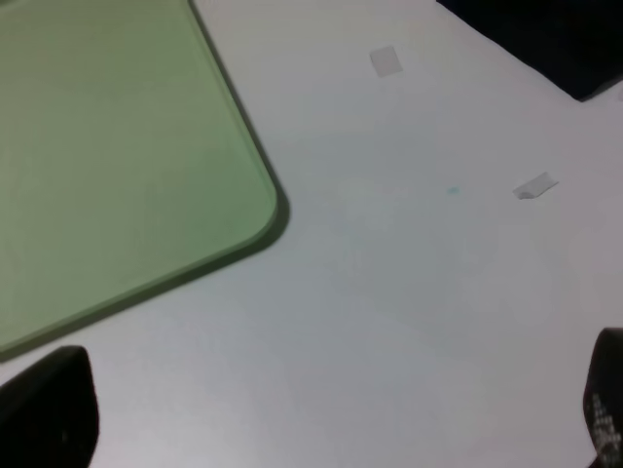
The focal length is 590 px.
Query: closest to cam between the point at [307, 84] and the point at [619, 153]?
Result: the point at [619, 153]
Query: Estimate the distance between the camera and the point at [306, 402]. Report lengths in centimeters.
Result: 35.4 cm
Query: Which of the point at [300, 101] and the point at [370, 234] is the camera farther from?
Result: the point at [300, 101]
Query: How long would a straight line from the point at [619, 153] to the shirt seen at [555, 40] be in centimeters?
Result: 10.5 cm
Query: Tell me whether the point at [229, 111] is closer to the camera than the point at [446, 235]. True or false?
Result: false
